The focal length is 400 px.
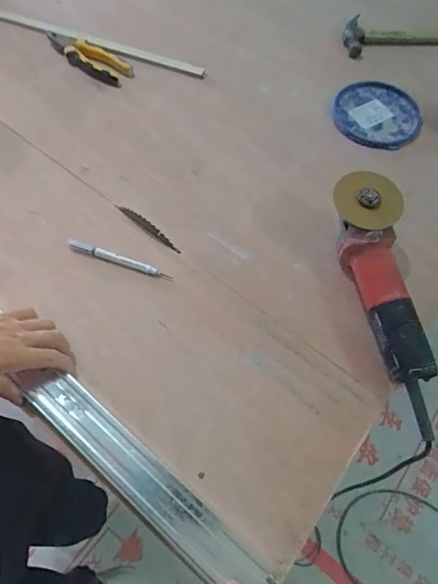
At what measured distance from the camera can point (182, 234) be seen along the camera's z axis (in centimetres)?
59.8

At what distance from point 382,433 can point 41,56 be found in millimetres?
1302

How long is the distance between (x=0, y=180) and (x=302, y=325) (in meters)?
0.53

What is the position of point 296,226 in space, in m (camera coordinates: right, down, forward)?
(0.125, -0.105, 0.650)

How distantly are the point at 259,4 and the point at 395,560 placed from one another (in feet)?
4.53

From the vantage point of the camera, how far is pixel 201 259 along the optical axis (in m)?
0.60

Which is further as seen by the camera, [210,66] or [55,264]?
[210,66]

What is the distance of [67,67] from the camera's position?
747mm

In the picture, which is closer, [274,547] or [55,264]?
[274,547]

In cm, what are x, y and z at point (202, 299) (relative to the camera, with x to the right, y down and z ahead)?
(-2.3, 1.0, 56.8)

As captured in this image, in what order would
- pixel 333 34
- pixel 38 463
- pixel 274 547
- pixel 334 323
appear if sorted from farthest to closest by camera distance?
pixel 333 34, pixel 38 463, pixel 334 323, pixel 274 547

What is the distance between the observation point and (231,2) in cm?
81.5

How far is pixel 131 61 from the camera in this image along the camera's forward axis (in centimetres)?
77.0

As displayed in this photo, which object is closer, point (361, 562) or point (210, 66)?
point (210, 66)

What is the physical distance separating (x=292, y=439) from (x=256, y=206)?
36.2 cm

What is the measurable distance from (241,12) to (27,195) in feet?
1.93

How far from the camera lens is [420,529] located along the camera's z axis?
110.1 cm

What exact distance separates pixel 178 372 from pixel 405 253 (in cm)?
37.7

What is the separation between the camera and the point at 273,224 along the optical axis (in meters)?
0.64

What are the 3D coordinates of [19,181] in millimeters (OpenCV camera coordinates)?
(-319, -176, 646)

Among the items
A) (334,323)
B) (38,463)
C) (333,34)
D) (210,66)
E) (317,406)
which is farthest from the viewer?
(210,66)

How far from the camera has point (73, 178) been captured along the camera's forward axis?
659 mm

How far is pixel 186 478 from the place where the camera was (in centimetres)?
47.3
